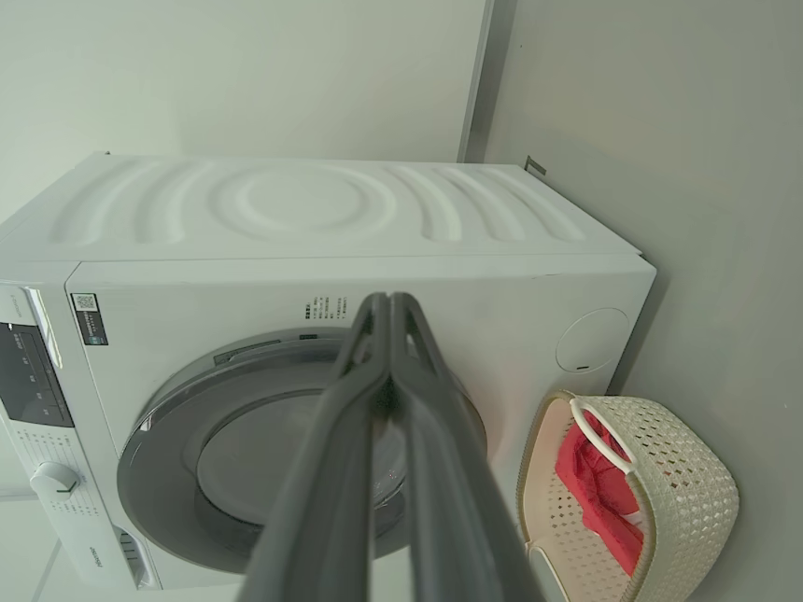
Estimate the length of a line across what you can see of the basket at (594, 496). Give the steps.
True size ≈ 25.7 cm
Edge pixels: (518, 496), (737, 496)
Size in the image = 737 - 518 = 219 px
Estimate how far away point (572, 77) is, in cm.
75.7
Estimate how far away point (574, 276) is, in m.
0.50
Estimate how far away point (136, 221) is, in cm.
56.0
